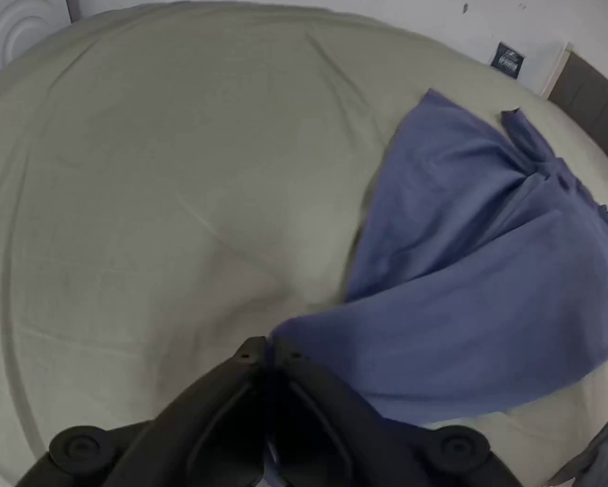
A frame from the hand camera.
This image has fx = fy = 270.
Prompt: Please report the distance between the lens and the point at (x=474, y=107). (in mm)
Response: about 356 mm

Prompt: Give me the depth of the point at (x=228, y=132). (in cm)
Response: about 21 cm

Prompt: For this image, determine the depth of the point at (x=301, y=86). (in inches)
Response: about 11 in

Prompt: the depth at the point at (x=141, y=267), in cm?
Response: about 14 cm

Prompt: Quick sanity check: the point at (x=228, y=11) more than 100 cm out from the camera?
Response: nope

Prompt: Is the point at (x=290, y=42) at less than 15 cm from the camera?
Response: nope

